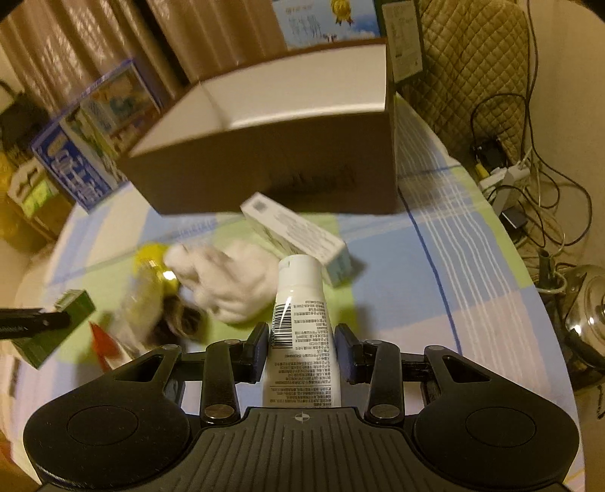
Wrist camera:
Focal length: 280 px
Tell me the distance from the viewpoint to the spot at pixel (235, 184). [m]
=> 0.295 meters.
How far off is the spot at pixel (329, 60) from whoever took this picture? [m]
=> 0.350 meters.
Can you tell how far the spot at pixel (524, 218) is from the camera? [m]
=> 0.513 meters.
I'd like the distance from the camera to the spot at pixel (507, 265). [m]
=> 0.208 meters.
